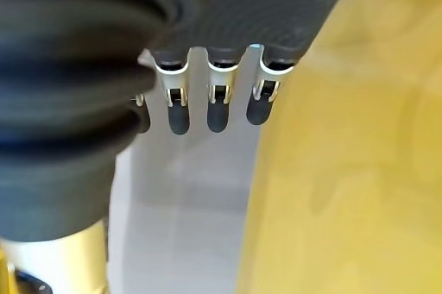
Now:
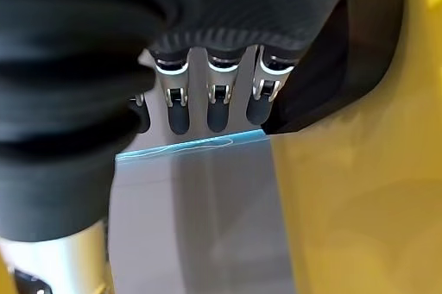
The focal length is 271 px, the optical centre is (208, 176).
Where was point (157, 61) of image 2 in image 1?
on the gripper
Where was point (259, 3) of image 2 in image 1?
on the gripper
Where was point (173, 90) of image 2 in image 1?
on the gripper
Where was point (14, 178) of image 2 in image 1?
on the gripper
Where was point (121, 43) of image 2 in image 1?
on the gripper
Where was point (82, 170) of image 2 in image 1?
on the gripper
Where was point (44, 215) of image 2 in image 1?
on the gripper
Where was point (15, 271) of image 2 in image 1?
on the gripper
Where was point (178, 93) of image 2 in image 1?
on the gripper
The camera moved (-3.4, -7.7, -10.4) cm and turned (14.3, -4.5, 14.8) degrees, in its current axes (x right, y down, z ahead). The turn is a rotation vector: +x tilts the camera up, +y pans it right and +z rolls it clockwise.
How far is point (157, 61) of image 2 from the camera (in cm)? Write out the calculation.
Same point in image 1: it moves with the camera, so can't triangulate
Depth ≈ 13.9 cm
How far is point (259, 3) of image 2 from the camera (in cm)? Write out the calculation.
Same point in image 1: it moves with the camera, so can't triangulate
Depth ≈ 6.8 cm
